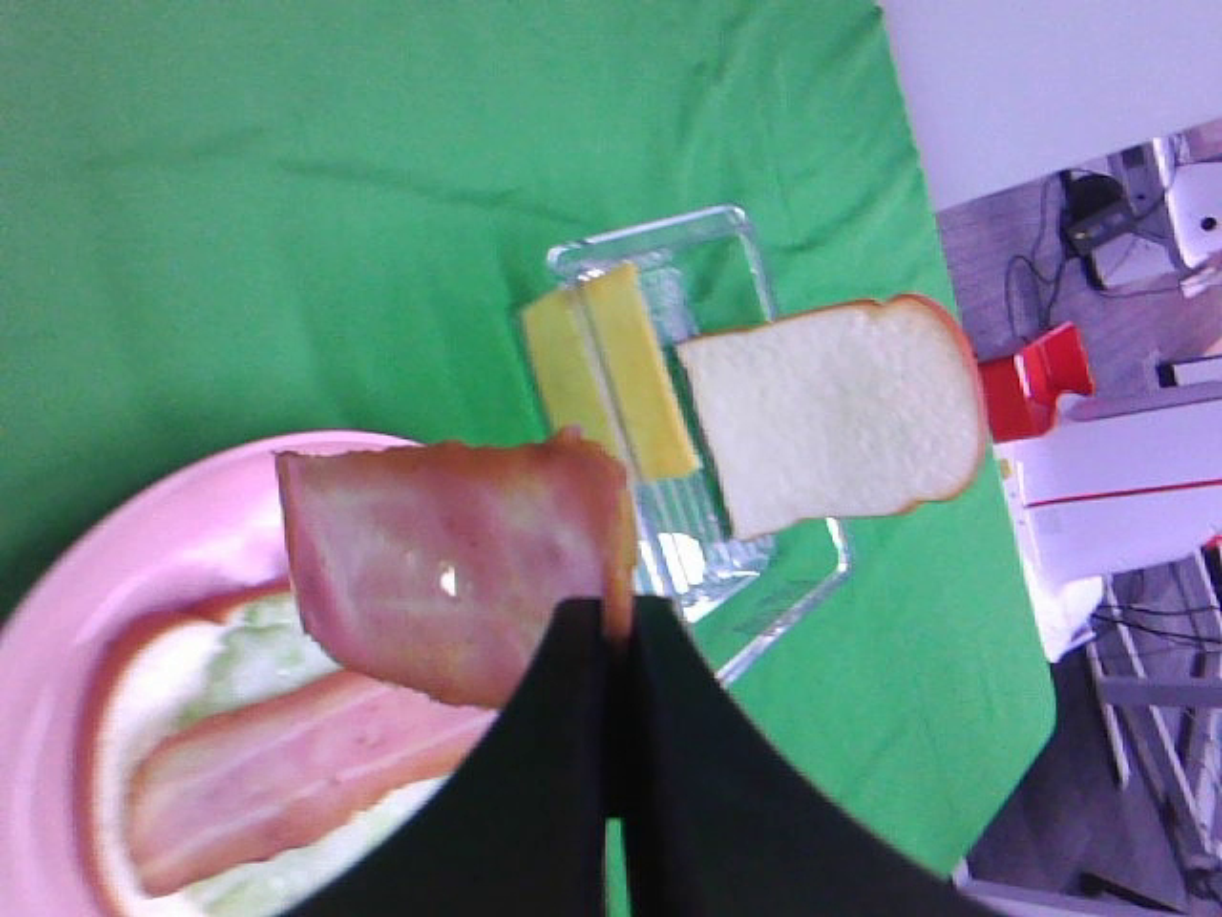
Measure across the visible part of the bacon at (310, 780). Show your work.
True size ≈ 4.4 cm
Edges: (281, 696), (328, 829)
Apparent size = √((328 - 281)² + (829 - 696)²) = 141 px
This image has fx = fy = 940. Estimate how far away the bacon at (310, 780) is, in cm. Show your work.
Distance from the camera = focal length · true size / apparent size = 940 · 4.4 / 141 = 29.3 cm
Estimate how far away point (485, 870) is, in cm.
6.4
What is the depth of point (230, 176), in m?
0.331
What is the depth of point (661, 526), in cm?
45.7
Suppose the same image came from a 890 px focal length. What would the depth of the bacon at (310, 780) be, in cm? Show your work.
Distance from the camera = focal length · true size / apparent size = 890 · 4.4 / 141 = 27.8 cm
